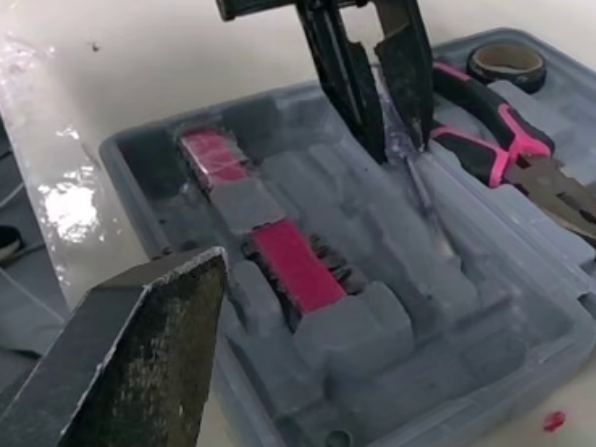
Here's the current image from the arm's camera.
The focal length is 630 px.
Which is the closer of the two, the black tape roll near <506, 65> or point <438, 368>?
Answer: point <438, 368>
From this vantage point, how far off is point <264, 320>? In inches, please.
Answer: 8.8 in
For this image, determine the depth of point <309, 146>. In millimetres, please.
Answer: 304 mm
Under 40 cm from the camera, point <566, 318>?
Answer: yes
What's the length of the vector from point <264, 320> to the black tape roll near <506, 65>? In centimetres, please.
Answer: 20.4 cm
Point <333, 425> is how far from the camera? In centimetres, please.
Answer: 19.6 cm
